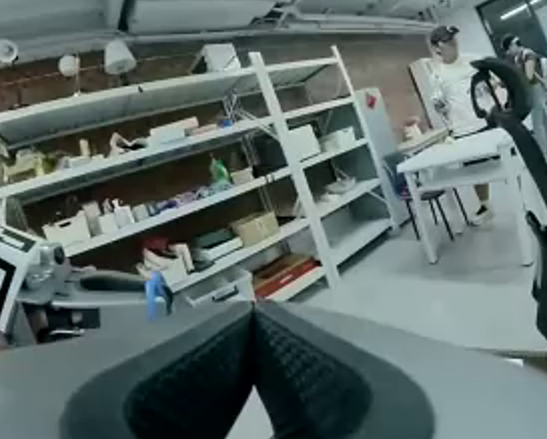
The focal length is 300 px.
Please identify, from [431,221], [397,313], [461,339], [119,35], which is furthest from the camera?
[431,221]

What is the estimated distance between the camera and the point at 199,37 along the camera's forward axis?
246.6 cm

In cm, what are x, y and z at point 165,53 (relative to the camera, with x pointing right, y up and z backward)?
(-100.3, 149.9, -238.9)

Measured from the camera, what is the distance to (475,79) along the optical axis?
658 mm

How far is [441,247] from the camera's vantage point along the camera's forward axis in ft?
7.680

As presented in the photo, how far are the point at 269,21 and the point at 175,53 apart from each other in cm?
117.0

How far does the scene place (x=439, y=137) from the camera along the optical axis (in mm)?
3998

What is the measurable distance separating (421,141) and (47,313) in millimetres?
4441

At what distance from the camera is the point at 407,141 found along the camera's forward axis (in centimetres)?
417.2

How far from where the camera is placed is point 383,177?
2885 millimetres

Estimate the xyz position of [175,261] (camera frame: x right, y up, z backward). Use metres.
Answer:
(-0.578, -0.262, -1.776)

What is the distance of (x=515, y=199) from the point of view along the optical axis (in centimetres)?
154.1

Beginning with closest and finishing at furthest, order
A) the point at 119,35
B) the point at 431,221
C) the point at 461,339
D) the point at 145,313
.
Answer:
the point at 145,313 < the point at 461,339 < the point at 119,35 < the point at 431,221

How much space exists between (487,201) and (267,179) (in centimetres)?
194.6

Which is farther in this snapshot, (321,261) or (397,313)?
(321,261)

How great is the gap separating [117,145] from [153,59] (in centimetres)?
108.0

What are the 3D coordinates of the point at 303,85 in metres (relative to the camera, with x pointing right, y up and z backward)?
(0.352, 1.489, -3.150)

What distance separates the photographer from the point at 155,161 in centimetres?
225.6

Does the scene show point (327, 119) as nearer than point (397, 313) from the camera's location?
No

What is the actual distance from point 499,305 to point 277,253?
183.0cm

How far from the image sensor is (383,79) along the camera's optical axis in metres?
4.079

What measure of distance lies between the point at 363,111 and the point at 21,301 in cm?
304.6

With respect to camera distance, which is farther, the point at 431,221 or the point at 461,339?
the point at 431,221
